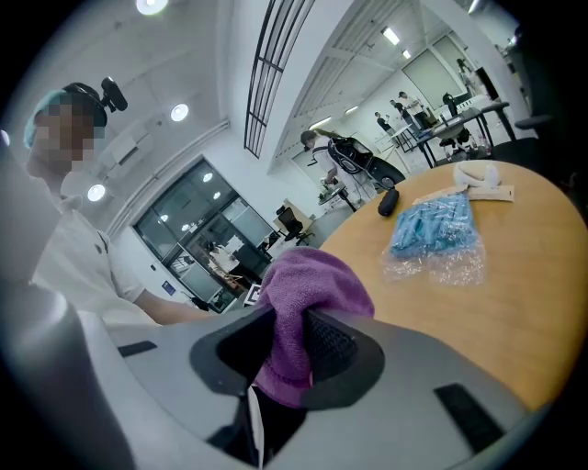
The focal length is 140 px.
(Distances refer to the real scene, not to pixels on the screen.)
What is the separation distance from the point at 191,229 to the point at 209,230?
0.636 meters

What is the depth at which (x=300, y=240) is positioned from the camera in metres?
3.758

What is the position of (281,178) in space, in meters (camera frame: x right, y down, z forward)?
(-0.295, -2.089, 4.674)

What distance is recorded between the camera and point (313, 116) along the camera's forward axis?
3.267m

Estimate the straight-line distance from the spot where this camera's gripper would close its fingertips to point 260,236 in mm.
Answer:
4681

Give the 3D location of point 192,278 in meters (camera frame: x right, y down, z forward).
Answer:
(-3.185, 1.349, 3.892)

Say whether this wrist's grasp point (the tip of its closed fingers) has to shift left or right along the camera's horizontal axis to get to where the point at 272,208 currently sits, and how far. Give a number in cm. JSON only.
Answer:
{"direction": "left", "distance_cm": 58.4}

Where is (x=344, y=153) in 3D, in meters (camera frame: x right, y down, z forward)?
(0.533, -0.826, 1.192)

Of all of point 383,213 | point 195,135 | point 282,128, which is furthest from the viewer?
point 195,135

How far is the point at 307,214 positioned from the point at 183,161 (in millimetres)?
4796

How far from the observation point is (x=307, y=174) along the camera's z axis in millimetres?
4986

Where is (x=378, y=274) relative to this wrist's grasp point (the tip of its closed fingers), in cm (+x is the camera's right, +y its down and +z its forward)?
(26.6, 5.6, 24.9)

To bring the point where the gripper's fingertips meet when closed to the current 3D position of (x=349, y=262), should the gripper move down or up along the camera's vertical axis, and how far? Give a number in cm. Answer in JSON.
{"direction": "down", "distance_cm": 4.6}

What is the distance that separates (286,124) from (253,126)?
1393mm

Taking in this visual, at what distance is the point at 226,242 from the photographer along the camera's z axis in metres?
4.299

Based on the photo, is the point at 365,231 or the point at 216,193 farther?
the point at 216,193

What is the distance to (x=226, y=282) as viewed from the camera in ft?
13.752

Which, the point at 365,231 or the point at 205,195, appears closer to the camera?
the point at 365,231

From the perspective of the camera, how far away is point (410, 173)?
239.2cm

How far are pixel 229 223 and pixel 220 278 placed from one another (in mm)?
1838

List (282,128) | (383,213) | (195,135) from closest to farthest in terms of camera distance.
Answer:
1. (383,213)
2. (282,128)
3. (195,135)

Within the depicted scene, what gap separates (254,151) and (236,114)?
130.9cm

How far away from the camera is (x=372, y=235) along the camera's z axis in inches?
20.19

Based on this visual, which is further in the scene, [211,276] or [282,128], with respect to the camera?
[211,276]

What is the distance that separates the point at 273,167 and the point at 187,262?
430.0cm

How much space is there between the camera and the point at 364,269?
42.1cm

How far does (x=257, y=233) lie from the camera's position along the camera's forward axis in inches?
183.20
